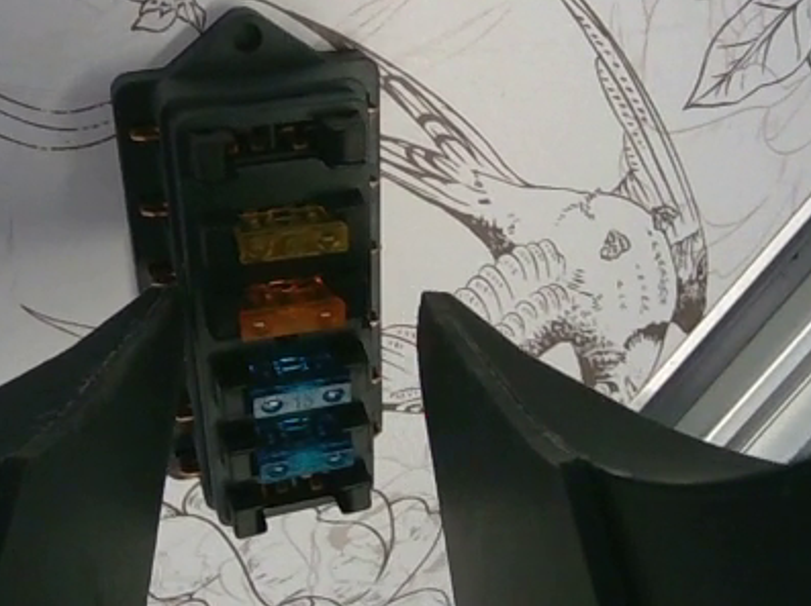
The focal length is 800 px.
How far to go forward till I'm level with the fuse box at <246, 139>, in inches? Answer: 0.7 in
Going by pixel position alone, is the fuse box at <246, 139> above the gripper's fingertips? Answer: yep
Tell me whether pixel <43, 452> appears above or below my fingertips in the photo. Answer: below
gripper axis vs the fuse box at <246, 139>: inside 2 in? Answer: yep
